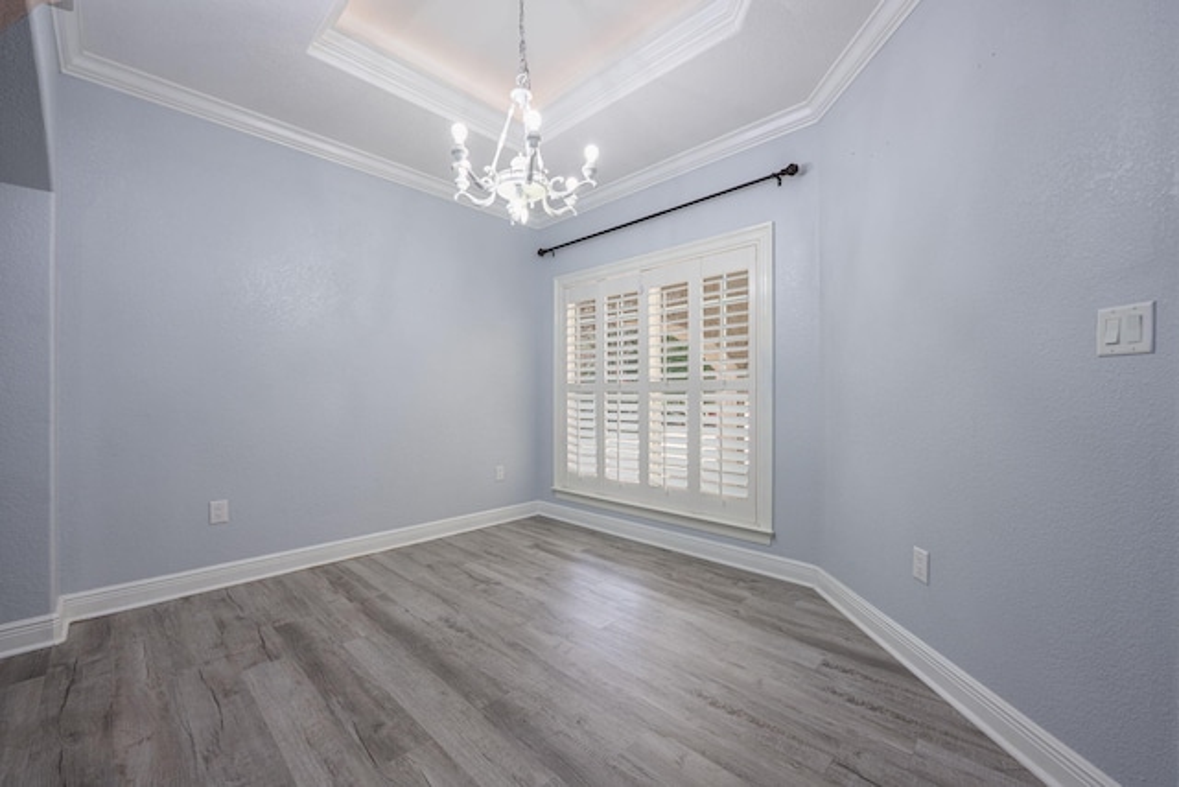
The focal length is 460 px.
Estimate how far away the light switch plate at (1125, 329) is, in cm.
108.5
